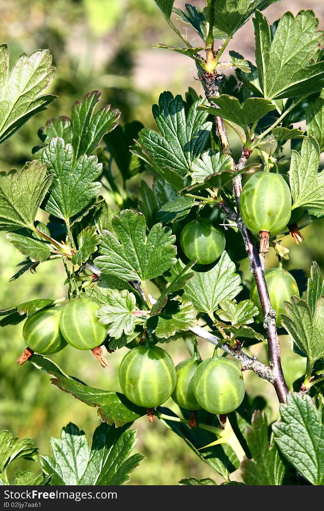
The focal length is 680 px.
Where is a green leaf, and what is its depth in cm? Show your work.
Pixel: (90, 394)
Edges: (29, 358), (136, 419)
Size in the image = sqrt((136 - 29)**2 + (419 - 358)**2) = 123 px
Actual size ~ 4.4 cm
Depth = focal length * actual size / size in the image = 680 * 4.4 / 123 = 24.3 cm
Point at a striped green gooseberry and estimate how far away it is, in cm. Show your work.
Pixel: (147, 375)
Edges: (145, 343), (151, 407)
Size in the image = sqrt((151 - 145)**2 + (407 - 343)**2) = 64 px
Actual size ~ 2.2 cm
Depth = focal length * actual size / size in the image = 680 * 2.2 / 64 = 23.4 cm
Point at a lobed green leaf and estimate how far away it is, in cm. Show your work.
Pixel: (135, 248)
Edges: (99, 247), (175, 250)
Size in the image = sqrt((175 - 99)**2 + (250 - 247)**2) = 76 px
Actual size ~ 2.7 cm
Depth = focal length * actual size / size in the image = 680 * 2.7 / 76 = 24.2 cm
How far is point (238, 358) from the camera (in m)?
0.24
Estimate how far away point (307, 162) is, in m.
0.24
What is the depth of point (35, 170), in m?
0.24
